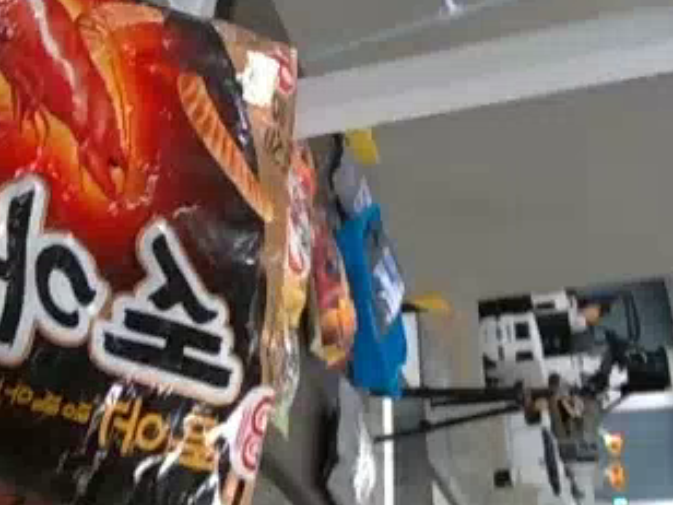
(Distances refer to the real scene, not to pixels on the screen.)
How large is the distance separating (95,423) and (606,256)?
6.939ft

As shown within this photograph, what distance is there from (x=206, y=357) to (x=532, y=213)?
6.240 ft

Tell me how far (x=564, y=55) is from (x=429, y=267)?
6.544 feet

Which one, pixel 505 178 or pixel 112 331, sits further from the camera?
pixel 505 178

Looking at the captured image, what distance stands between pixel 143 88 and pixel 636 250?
6.856 ft

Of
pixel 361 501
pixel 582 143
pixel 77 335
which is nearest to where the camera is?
pixel 77 335

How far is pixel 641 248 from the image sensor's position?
216.8 cm

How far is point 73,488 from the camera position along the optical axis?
208 millimetres

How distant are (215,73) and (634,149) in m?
1.76

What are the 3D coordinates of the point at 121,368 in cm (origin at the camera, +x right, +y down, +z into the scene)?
(-5.3, 2.9, 21.1)

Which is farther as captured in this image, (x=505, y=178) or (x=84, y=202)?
(x=505, y=178)

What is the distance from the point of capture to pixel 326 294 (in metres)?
1.30

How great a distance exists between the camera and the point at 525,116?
1.81 m

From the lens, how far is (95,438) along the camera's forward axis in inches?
8.12

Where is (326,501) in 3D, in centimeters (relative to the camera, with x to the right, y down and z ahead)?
(-1.8, 37.5, 132.1)

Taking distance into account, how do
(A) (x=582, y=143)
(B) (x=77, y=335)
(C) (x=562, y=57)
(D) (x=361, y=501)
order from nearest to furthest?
(B) (x=77, y=335) < (C) (x=562, y=57) < (D) (x=361, y=501) < (A) (x=582, y=143)

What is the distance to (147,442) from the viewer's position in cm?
21.5

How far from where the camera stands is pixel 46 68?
0.22m

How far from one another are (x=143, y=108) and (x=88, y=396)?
8.2 centimetres

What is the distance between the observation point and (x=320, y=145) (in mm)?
1577

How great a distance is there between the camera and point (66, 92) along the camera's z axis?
0.727ft

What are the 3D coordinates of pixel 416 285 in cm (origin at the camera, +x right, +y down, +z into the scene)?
(20.5, 8.5, 231.8)

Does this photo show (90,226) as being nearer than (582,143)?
Yes
